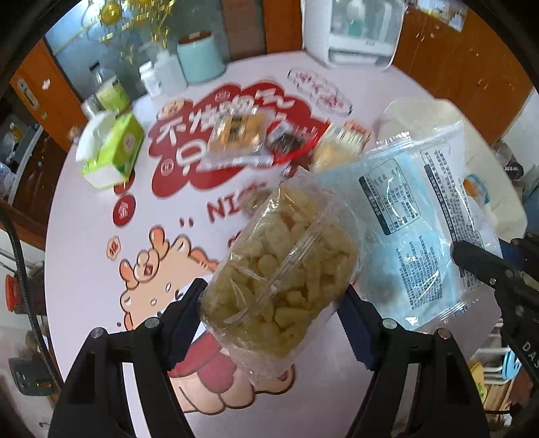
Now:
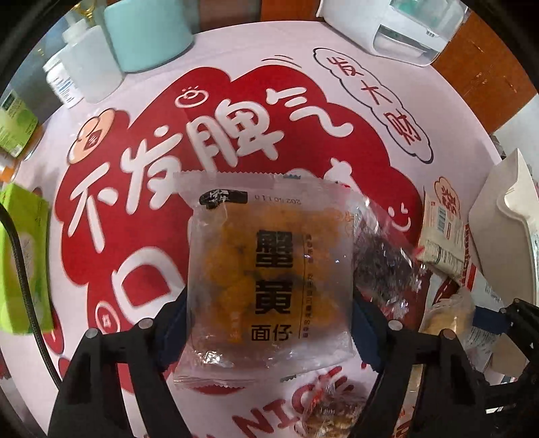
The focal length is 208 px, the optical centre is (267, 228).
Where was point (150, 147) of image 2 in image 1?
[202, 112]
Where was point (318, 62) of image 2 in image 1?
[289, 76]
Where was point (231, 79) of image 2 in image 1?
[241, 87]
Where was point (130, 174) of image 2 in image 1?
[192, 121]
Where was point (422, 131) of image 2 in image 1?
[348, 101]
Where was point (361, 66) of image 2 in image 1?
[318, 75]
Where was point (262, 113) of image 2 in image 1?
[251, 100]
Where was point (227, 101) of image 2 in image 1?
[238, 96]
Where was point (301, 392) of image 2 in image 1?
[244, 192]
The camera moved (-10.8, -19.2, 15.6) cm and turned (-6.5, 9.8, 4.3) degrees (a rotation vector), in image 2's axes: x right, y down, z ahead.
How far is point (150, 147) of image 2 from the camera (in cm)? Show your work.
Match in image 1: (202, 112)
Lens distortion: too large to triangulate
Estimated depth ≈ 14.8 cm
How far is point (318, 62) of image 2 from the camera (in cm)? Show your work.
Match in image 1: (289, 76)
Lens distortion: too large to triangulate
Estimated depth ≈ 19.9 cm
